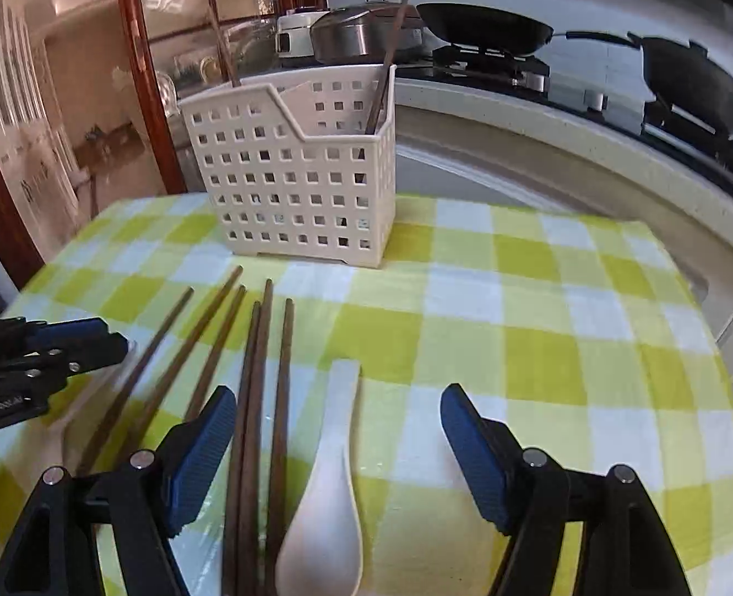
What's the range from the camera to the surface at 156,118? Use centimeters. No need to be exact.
98
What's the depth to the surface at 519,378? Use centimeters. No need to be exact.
19
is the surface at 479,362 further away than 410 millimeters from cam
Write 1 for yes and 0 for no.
0
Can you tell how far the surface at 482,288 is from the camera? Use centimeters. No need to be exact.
24
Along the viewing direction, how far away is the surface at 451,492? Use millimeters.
141
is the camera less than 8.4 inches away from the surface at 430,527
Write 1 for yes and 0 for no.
1
